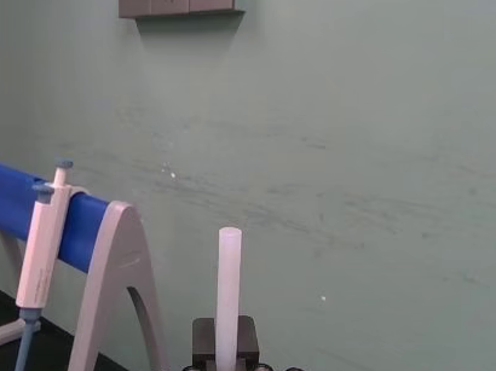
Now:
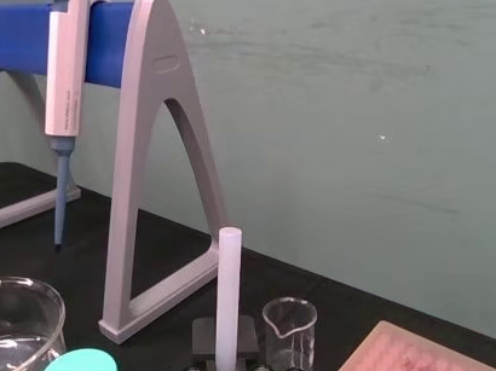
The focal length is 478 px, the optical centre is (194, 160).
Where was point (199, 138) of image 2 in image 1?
[151, 316]
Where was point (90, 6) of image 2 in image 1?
[69, 198]
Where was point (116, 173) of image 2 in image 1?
[76, 346]
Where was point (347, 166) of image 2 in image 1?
[292, 318]
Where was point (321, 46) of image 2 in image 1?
[274, 209]
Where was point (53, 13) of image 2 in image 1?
[38, 204]
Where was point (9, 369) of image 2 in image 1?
out of view
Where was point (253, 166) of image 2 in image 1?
[208, 303]
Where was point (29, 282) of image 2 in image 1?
out of view
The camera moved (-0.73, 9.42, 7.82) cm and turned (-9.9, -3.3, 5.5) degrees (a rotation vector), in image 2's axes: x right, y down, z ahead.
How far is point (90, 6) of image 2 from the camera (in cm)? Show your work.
Same point in image 1: (69, 198)
Lens distortion: small
Corrected for the turn = (69, 198) rotated by (9.9, 3.3, -5.5) degrees = (98, 126)
Parallax in y = 126 - 6 = 120 px
Pixels from centre = 126 - 160 = -34 px
Depth = (focal length * move down - pixels from centre * move ahead) / parallax = (478 * 9.42 - (-34) * 7.82) / 120 = (4502.76 - (-265.88)) / 120 = 4768.64 / 120 = 39.7 cm
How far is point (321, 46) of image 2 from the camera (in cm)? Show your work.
Same point in image 1: (274, 209)
Lens distortion: small
Corrected for the turn = (274, 209) rotated by (9.9, 3.3, -5.5) degrees = (303, 117)
Parallax in y = 117 - 46 = 71 px
Pixels from centre = 117 - 160 = -43 px
Depth = (focal length * move down - pixels from centre * move ahead) / parallax = (478 * 9.42 - (-43) * 7.82) / 71 = (4502.76 - (-336.26)) / 71 = 4839.02 / 71 = 68.2 cm
